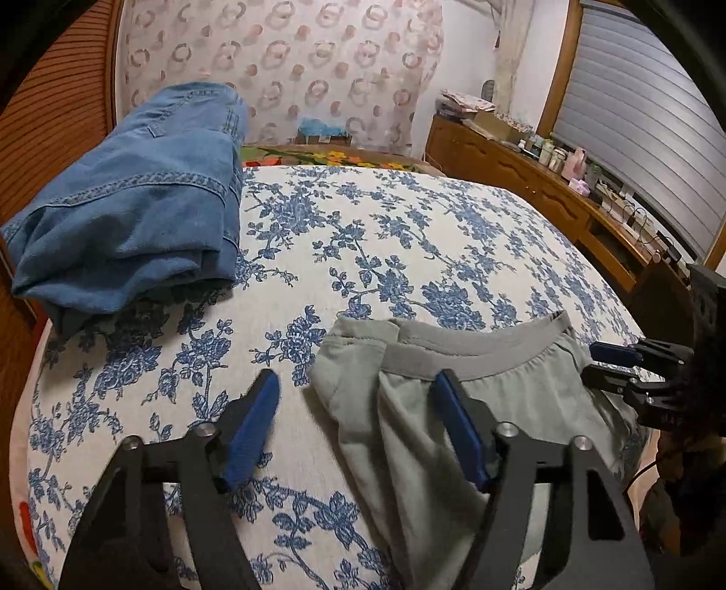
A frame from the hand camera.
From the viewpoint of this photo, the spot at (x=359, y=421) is 11.6 cm away.
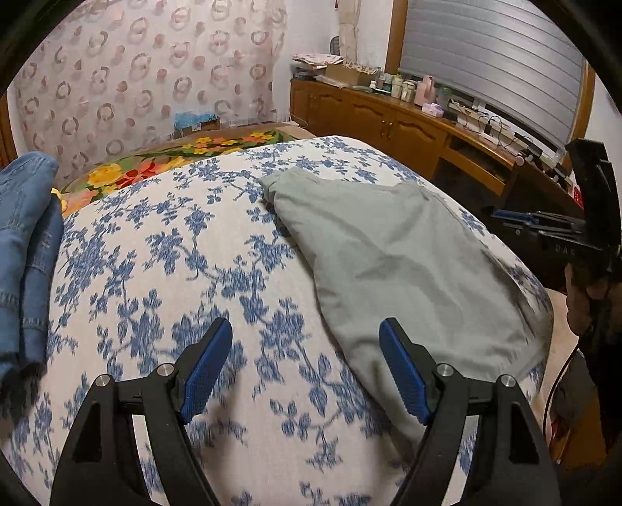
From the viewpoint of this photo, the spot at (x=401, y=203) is 25.3 cm away.
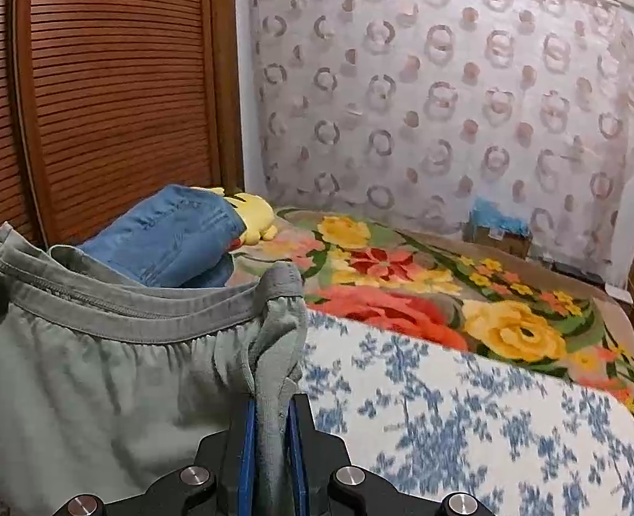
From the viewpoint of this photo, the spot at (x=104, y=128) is 83.7 cm away.
